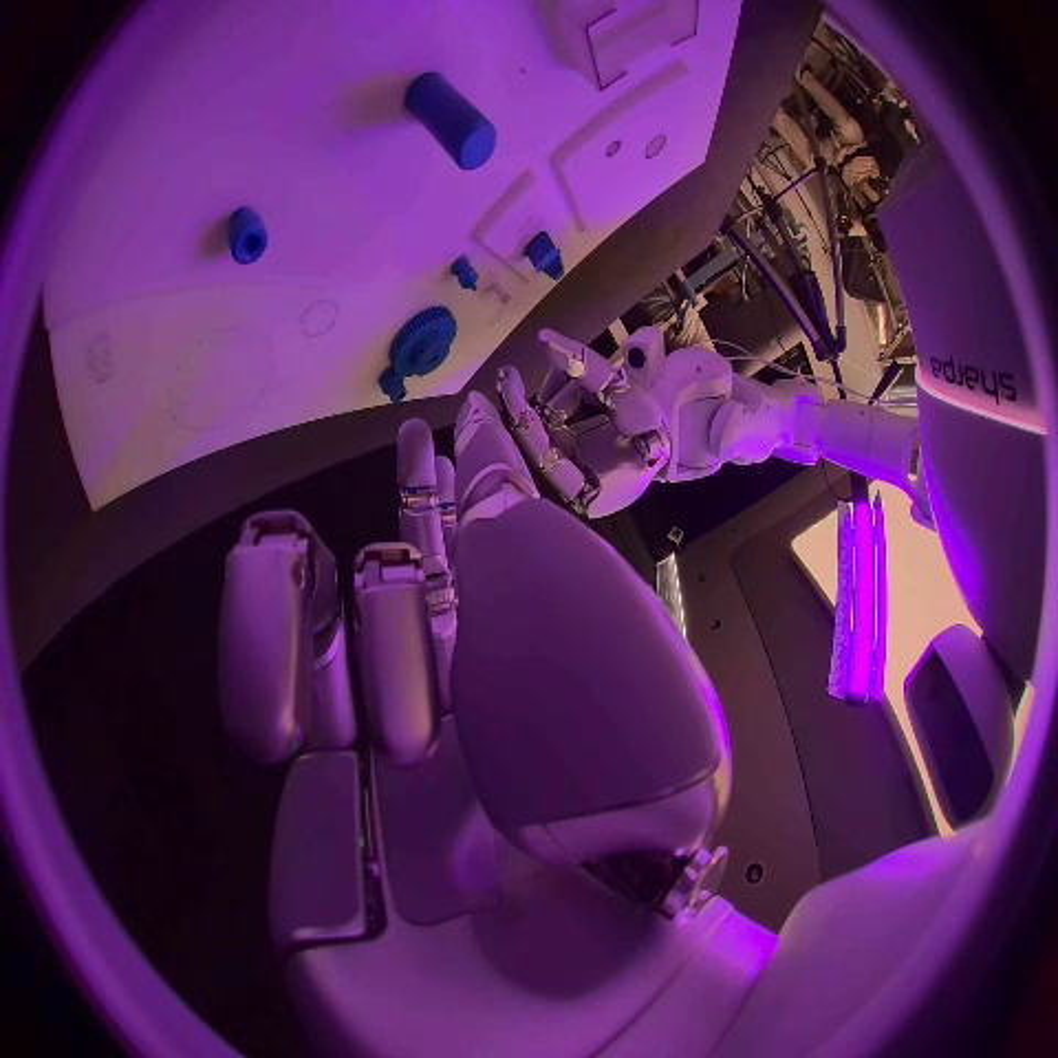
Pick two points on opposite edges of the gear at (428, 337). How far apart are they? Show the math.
Physical size ≈ 5.8 cm
Edges: (394, 372), (450, 316)
Size in the image = √((450 - 394)² + (372 - 316)²) = 79 px
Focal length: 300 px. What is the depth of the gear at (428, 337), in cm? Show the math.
Distance from the camera = focal length × physical size / size in the image = 300 × 5.8 / 79 = 22.0 cm
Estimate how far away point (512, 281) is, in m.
0.24
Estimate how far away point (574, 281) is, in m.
0.33
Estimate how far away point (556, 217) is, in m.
0.18
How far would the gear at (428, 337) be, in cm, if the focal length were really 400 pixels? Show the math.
Distance from the camera = focal length × physical size / size in the image = 400 × 5.8 / 79 = 29.4 cm
